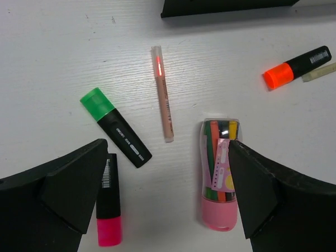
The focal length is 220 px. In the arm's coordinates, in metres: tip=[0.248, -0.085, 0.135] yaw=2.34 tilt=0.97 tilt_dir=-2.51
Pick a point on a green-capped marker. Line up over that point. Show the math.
Green-capped marker: at (114, 127)
Going straight down, the gripper lands at: (151, 140)
Error right in the picture: about -0.043 m
Error up in the picture: about 0.015 m
Picture right, in the arm's axes = (cos(yaw), sin(yaw)) = (cos(2.34), sin(2.34)) = (-0.696, 0.718)
Picture up, in the arm's axes = (-sin(yaw), cos(yaw)) = (-0.718, -0.696)
Move = error right * picture right + error up * picture up = -0.043 * (-0.696, 0.718) + 0.015 * (-0.718, -0.696) = (0.019, -0.041) m
Target = tip + move = (0.248, -0.085) + (0.019, -0.041) = (0.267, -0.126) m
Length of the move = sqrt(0.019^2 + (-0.041)^2) = 0.045 m
Lined up already (within 0.02 m)? 0.045 >= 0.02, so no
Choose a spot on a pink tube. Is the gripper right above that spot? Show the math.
Pink tube: at (220, 174)
Going straight down, the gripper lands at: (151, 140)
Error right in the picture: about 0.074 m
Error up in the picture: about -0.038 m
Picture right, in the arm's axes = (cos(yaw), sin(yaw)) = (cos(2.34), sin(2.34)) = (-0.696, 0.718)
Picture up, in the arm's axes = (-sin(yaw), cos(yaw)) = (-0.718, -0.696)
Move = error right * picture right + error up * picture up = 0.074 * (-0.696, 0.718) + (-0.038) * (-0.718, -0.696) = (-0.024, 0.080) m
Target = tip + move = (0.248, -0.085) + (-0.024, 0.080) = (0.224, -0.005) m
Length of the move = sqrt((-0.024)^2 + 0.080^2) = 0.084 m
Lined up (within 0.02 m)? 0.084 >= 0.02, so no
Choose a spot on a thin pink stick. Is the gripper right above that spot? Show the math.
Thin pink stick: at (162, 94)
Going straight down, the gripper lands at: (151, 140)
Error right in the picture: about 0.013 m
Error up in the picture: about 0.055 m
Picture right, in the arm's axes = (cos(yaw), sin(yaw)) = (cos(2.34), sin(2.34)) = (-0.696, 0.718)
Picture up, in the arm's axes = (-sin(yaw), cos(yaw)) = (-0.718, -0.696)
Move = error right * picture right + error up * picture up = 0.013 * (-0.696, 0.718) + 0.055 * (-0.718, -0.696) = (-0.049, -0.029) m
Target = tip + move = (0.248, -0.085) + (-0.049, -0.029) = (0.199, -0.114) m
Length of the move = sqrt((-0.049)^2 + (-0.029)^2) = 0.057 m
Lined up (within 0.02 m)? 0.057 >= 0.02, so no
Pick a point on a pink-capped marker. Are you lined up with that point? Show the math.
Pink-capped marker: at (108, 202)
Going straight down, the gripper lands at: (151, 140)
Error right in the picture: about -0.050 m
Error up in the picture: about -0.070 m
Picture right, in the arm's axes = (cos(yaw), sin(yaw)) = (cos(2.34), sin(2.34)) = (-0.696, 0.718)
Picture up, in the arm's axes = (-sin(yaw), cos(yaw)) = (-0.718, -0.696)
Move = error right * picture right + error up * picture up = -0.050 * (-0.696, 0.718) + (-0.070) * (-0.718, -0.696) = (0.085, 0.013) m
Target = tip + move = (0.248, -0.085) + (0.085, 0.013) = (0.333, -0.072) m
Length of the move = sqrt(0.085^2 + 0.013^2) = 0.086 m
Lined up (within 0.02 m)? 0.086 >= 0.02, so no
